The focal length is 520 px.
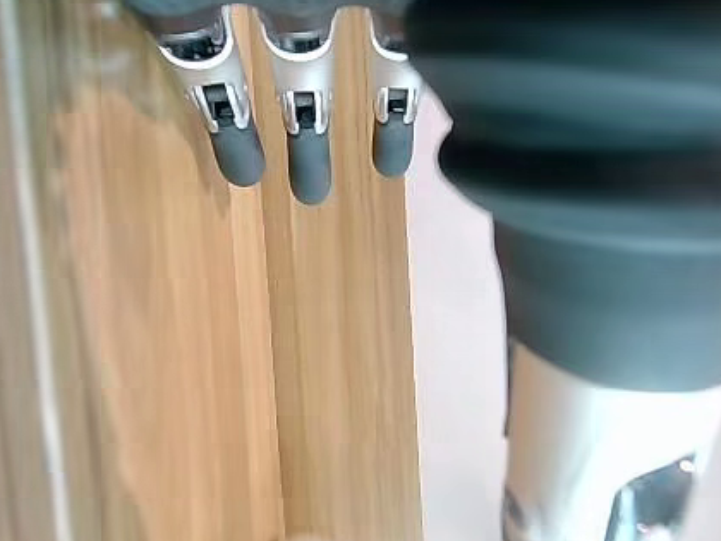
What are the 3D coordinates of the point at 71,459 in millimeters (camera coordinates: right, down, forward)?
(-39, 25, 68)

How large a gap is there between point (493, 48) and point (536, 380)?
4.2 centimetres

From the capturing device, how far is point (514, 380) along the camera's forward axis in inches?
2.93

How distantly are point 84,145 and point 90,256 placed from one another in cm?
1.2

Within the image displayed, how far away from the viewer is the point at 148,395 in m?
0.07

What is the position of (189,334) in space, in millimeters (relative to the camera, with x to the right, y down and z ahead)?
(-28, 10, 84)

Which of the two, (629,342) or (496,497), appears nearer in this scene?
(629,342)

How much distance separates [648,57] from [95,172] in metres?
0.06

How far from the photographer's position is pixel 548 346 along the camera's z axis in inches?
2.44

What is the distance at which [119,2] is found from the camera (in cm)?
6.4

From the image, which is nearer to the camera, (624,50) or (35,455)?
(624,50)

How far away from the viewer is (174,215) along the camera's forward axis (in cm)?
9.0

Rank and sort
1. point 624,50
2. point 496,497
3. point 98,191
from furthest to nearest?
point 496,497 > point 98,191 > point 624,50

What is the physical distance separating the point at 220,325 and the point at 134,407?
0.04 m

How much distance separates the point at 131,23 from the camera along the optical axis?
74mm

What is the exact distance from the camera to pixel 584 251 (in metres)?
0.05

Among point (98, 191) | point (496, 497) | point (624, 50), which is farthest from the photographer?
point (496, 497)

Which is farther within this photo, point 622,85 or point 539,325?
point 539,325

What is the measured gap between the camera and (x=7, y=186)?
0.184ft

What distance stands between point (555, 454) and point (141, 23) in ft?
0.26

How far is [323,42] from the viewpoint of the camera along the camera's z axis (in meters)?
0.11

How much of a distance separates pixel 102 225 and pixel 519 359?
56mm

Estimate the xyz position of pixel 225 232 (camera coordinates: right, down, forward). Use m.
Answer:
(-0.035, -0.010, 0.134)
